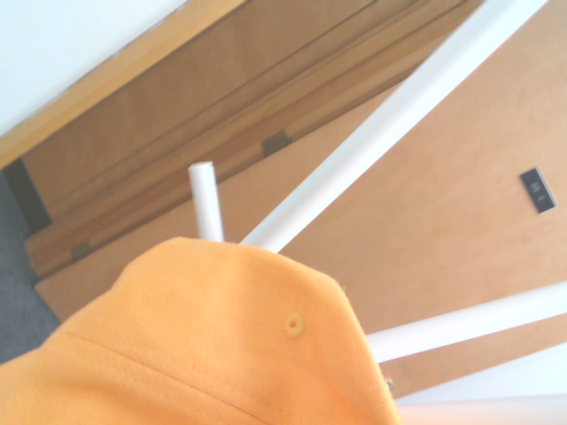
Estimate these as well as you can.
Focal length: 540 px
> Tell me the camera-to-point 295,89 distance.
That's 1.56 m.
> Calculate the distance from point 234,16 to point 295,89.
Around 0.30 m, point to point.
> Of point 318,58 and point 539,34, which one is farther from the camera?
Point 318,58 is more distant.
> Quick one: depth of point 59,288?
That's 1.93 m.
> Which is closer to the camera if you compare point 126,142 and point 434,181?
Point 434,181 is closest.
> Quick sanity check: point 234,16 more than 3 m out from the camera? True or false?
false
